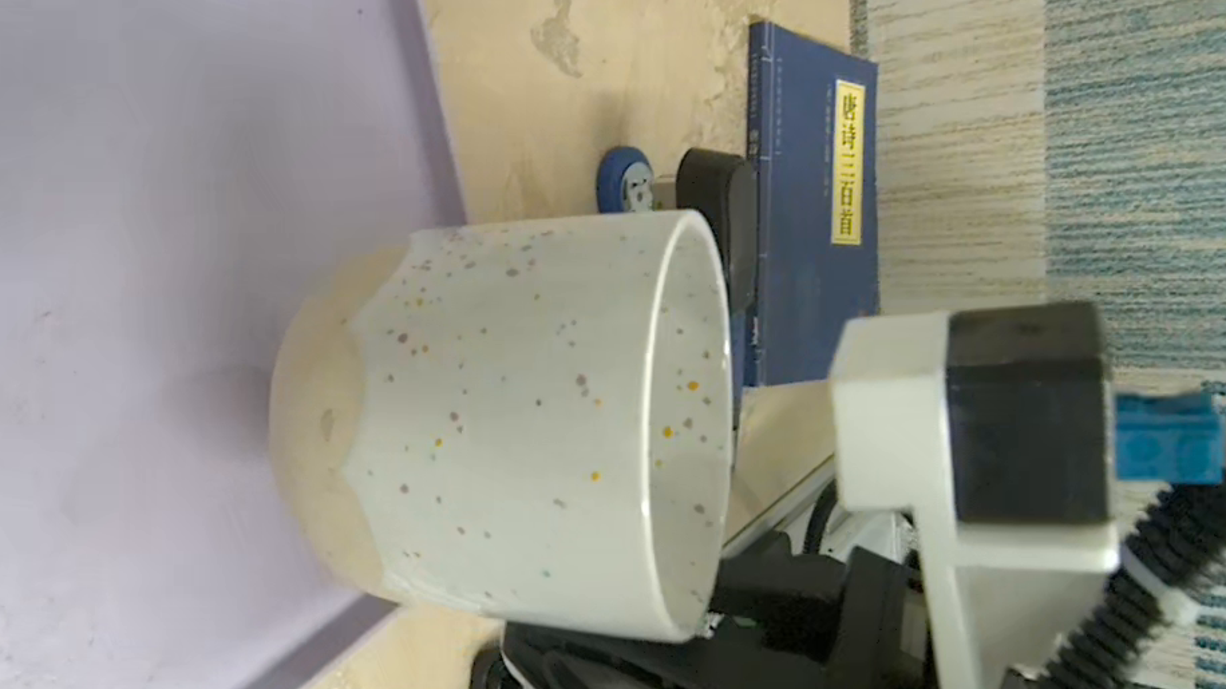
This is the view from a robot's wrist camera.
Q1. What size is the speckled white cup along its longest edge in cm? Digits only.
A1. 12

